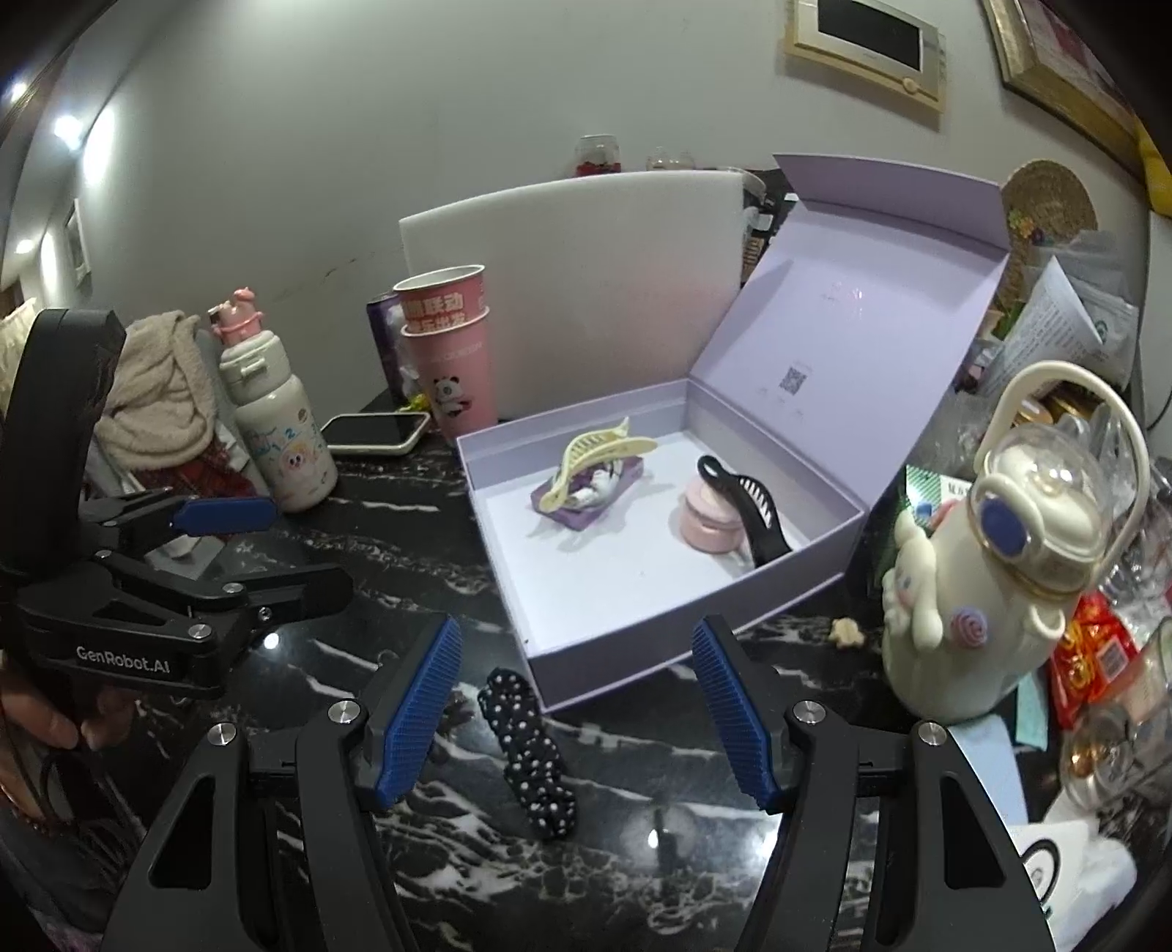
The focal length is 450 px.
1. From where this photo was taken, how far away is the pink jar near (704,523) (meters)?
0.299 m.
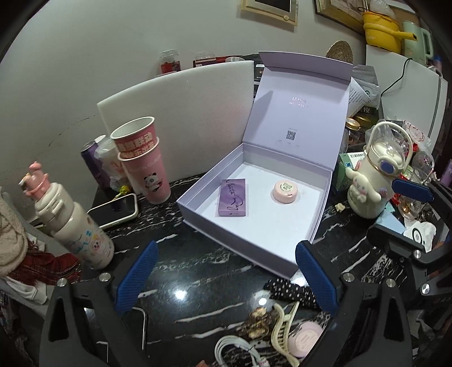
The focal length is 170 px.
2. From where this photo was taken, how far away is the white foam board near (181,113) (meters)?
0.319 m.
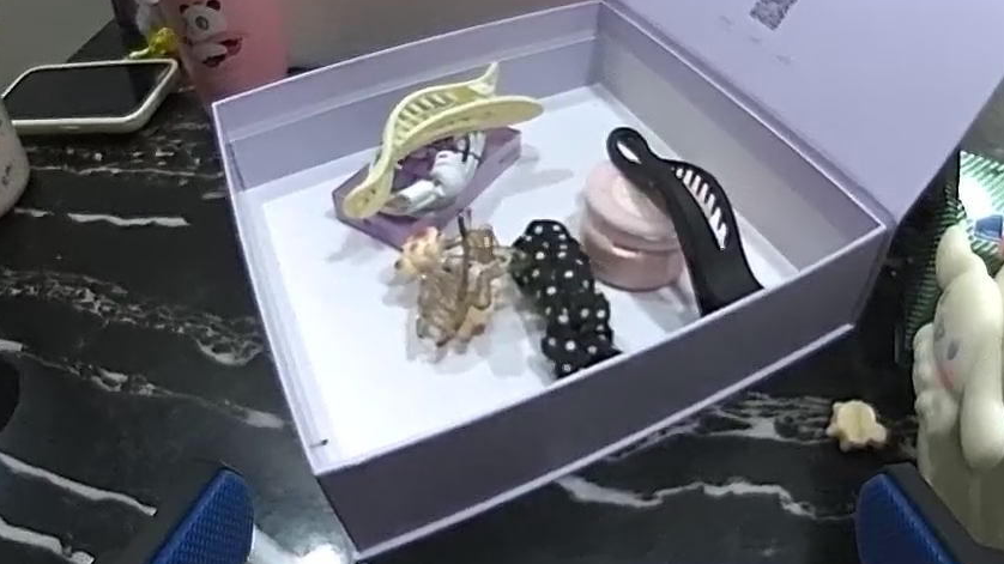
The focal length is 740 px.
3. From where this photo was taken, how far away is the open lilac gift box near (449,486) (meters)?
0.228 m.
